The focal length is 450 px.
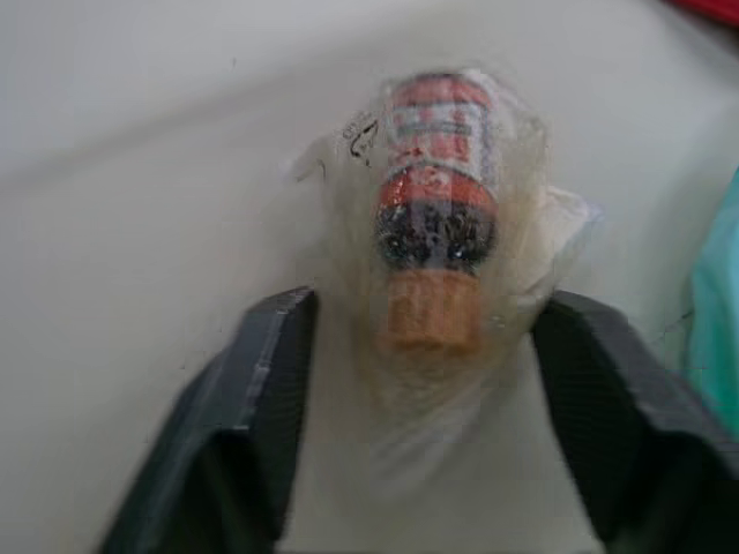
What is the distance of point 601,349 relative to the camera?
0.07 metres

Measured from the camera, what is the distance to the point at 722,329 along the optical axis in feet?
0.29

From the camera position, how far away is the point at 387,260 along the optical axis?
3.62 inches

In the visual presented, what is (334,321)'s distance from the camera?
0.10 m

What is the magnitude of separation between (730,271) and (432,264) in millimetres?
62

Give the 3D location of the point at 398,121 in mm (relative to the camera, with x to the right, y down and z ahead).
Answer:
(6, -34, 101)

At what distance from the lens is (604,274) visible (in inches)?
4.09

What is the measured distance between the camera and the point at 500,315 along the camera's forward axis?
8.8cm

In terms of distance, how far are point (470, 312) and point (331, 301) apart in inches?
1.20

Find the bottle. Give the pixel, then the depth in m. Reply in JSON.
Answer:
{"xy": [437, 218], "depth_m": 0.089}

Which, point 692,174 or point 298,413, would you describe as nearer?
point 298,413

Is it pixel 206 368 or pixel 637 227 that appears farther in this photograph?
pixel 637 227

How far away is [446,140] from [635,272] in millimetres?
56

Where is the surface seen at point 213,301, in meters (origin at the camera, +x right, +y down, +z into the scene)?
(-0.034, 0.006, 0.098)

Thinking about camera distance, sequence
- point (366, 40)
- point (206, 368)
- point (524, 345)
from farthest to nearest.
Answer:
point (366, 40) > point (524, 345) > point (206, 368)

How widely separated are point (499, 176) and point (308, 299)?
0.05m

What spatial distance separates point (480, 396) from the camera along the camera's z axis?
0.296ft

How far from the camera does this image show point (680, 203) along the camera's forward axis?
11.6cm
